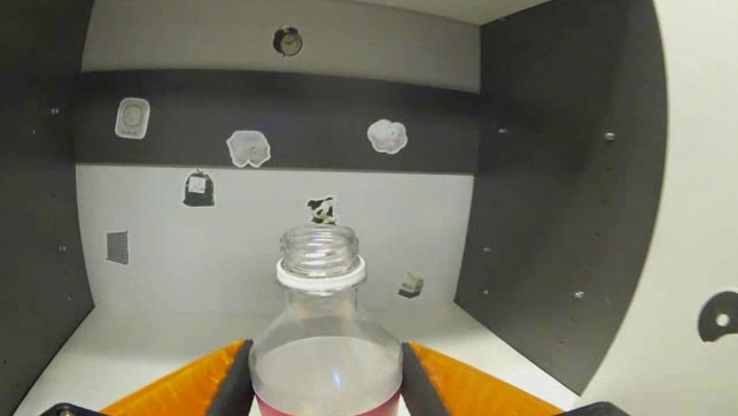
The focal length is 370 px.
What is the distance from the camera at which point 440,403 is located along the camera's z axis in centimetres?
9.8

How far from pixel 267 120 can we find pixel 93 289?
328mm

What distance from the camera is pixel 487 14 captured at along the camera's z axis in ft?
1.215

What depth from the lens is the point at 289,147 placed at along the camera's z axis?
38.3 centimetres

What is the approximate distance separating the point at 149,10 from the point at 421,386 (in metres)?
0.444

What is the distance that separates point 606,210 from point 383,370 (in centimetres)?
25.1

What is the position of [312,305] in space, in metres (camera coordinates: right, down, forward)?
(-0.017, 0.034, 0.108)

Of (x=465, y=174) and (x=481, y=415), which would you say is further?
(x=465, y=174)

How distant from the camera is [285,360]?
0.358 feet

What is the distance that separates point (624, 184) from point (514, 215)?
15.3 centimetres

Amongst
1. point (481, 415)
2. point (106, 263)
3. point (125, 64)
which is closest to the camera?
point (481, 415)

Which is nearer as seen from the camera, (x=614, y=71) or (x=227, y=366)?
(x=227, y=366)

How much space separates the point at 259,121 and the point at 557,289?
0.359 m

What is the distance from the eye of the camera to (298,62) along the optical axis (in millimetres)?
361

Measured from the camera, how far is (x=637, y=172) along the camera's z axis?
0.229 m

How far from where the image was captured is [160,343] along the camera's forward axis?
329 mm

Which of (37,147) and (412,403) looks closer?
(412,403)

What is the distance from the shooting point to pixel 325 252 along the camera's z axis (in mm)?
106

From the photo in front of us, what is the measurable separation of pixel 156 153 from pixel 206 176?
63 millimetres

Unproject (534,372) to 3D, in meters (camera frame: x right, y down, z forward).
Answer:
(0.177, 0.197, 0.323)

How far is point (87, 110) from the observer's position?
303 mm

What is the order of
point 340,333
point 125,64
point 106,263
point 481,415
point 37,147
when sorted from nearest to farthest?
point 481,415 < point 340,333 < point 37,147 < point 125,64 < point 106,263

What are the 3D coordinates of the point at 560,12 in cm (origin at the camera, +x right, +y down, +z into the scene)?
(20.1, -21.6, 28.3)
